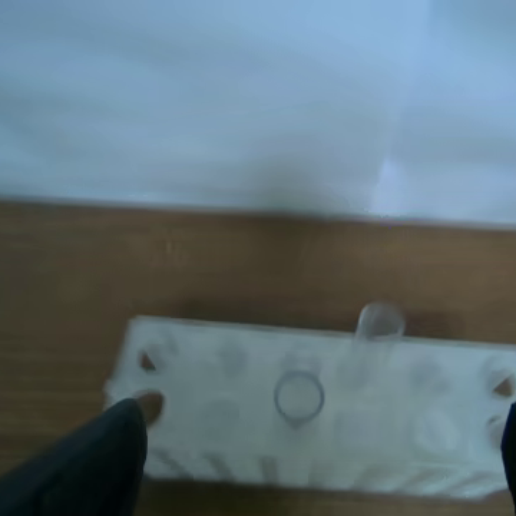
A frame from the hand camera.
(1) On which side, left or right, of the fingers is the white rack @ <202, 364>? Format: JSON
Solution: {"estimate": "left"}
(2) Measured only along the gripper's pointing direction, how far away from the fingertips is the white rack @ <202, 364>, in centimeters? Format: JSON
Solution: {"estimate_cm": 8.6}
